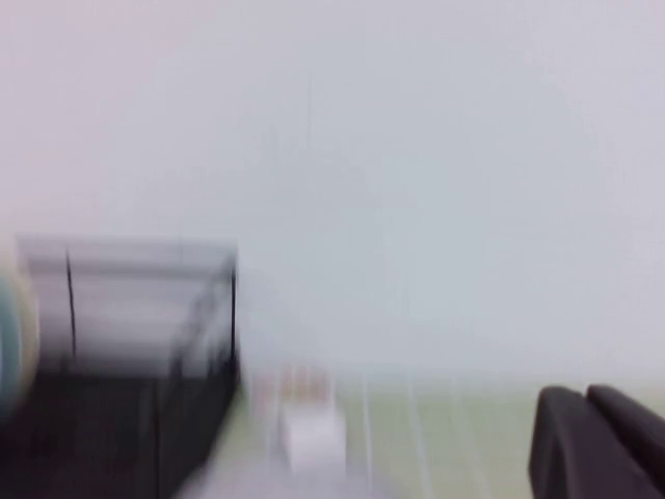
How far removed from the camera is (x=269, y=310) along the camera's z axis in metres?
0.72

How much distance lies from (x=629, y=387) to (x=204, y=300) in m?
0.49

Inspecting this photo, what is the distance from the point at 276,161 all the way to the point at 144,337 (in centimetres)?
26.5

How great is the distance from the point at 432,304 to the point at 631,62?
309 millimetres

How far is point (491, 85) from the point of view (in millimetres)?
619

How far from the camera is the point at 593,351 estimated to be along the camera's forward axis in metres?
0.71

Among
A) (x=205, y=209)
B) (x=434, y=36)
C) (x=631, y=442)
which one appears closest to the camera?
(x=631, y=442)

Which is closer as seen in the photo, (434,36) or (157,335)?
(434,36)

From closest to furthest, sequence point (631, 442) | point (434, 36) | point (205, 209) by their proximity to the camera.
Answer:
point (631, 442) → point (434, 36) → point (205, 209)

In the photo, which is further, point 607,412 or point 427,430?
point 427,430

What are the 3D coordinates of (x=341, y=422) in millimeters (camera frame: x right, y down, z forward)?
(10, 153, 608)

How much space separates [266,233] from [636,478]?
2.012 ft

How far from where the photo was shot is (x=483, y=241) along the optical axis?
677 millimetres

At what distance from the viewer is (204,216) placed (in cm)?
68.4

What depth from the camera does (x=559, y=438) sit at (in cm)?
10.2

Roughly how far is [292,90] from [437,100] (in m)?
0.14

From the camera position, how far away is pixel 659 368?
718 millimetres

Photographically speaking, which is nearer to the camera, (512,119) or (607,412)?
(607,412)

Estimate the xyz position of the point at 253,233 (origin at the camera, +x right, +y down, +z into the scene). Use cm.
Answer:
(-8.5, -3.3, 68.6)

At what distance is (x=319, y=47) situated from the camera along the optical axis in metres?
0.61

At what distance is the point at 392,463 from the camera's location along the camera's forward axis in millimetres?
593

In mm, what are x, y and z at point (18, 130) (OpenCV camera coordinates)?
(-326, -139, 663)

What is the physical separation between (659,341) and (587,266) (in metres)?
0.12
